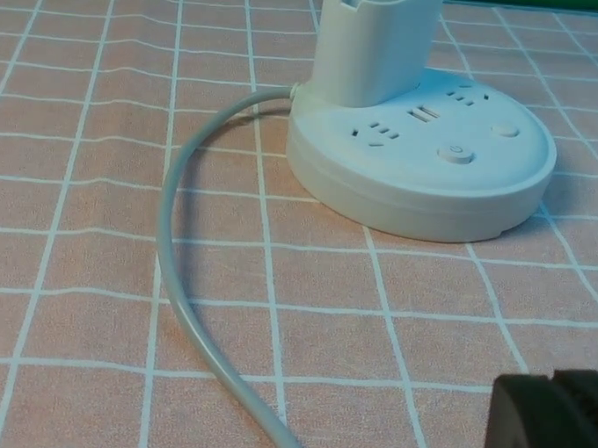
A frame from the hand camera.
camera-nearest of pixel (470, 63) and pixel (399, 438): pixel (399, 438)
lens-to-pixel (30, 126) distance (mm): 421
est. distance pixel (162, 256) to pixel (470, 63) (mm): 298
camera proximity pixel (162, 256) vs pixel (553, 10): pixel (162, 256)
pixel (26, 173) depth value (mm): 384
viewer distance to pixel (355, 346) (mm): 321
